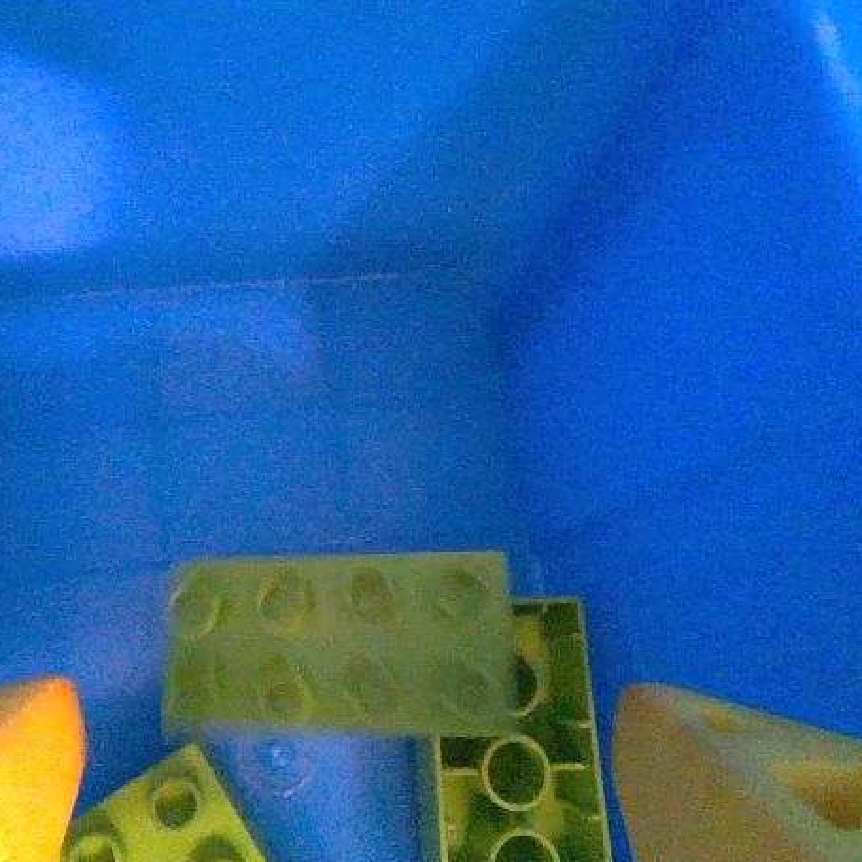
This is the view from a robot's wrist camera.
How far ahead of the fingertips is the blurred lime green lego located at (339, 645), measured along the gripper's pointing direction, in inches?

1.5

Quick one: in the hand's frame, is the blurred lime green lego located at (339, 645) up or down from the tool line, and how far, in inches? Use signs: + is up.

-0.8

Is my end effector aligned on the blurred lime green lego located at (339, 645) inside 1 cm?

No

